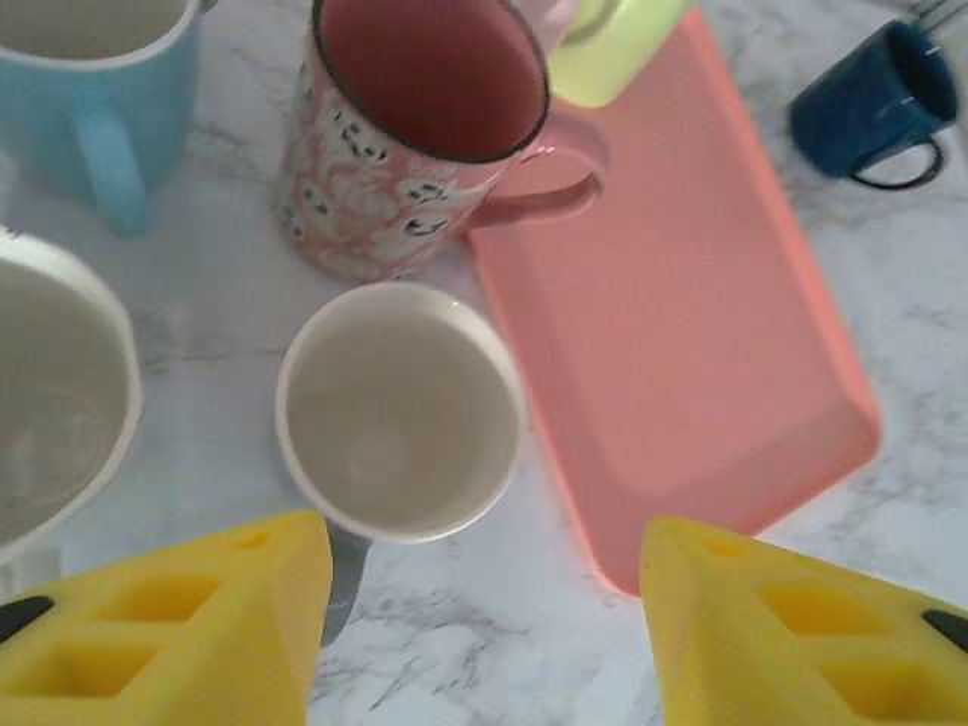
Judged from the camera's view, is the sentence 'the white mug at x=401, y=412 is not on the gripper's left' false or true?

false

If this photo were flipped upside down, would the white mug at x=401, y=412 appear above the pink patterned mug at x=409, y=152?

yes

